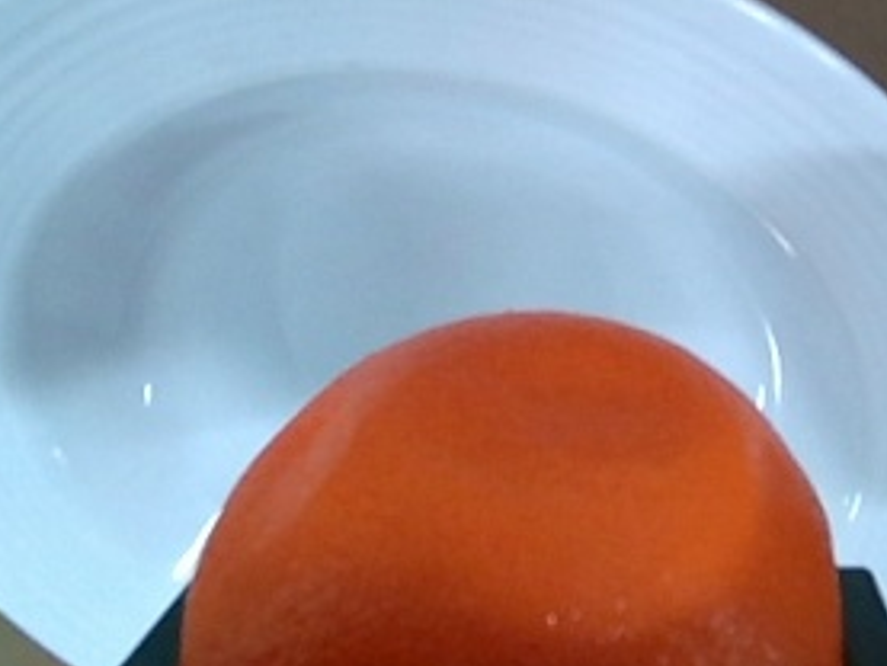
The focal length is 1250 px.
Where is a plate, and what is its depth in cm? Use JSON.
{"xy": [260, 136], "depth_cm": 21.3}
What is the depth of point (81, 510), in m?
0.253
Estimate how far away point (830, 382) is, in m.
0.226
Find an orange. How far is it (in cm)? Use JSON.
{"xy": [510, 654], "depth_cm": 10.9}
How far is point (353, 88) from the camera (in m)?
0.203
